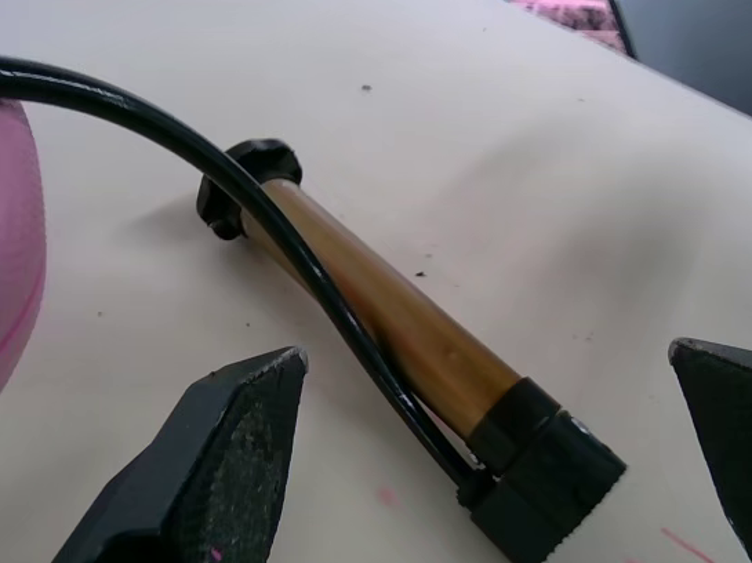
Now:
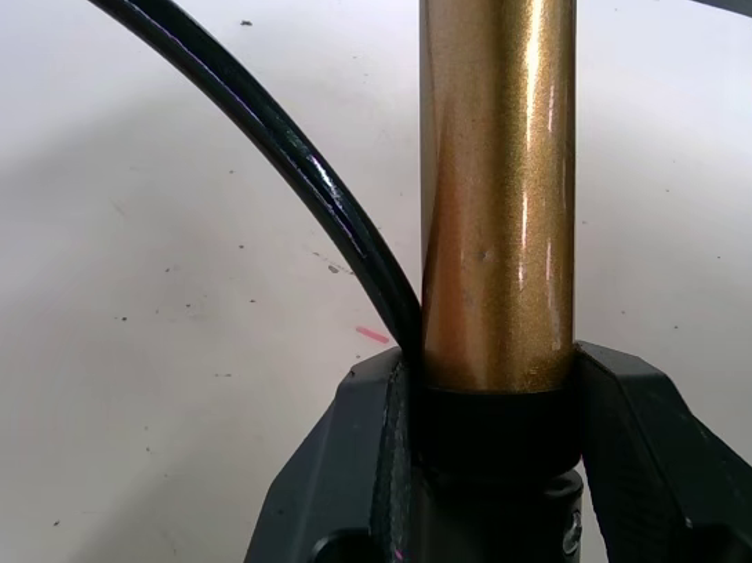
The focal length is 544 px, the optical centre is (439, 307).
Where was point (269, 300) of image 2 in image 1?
hidden
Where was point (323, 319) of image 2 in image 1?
hidden
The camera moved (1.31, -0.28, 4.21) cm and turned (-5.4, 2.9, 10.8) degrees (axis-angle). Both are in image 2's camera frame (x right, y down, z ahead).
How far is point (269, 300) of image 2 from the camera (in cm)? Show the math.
Same point in image 1: hidden, so can't triangulate
Depth by eye ≈ 17.6 cm
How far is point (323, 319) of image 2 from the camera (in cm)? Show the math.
Same point in image 1: hidden, so can't triangulate
Depth by eye ≈ 17.4 cm
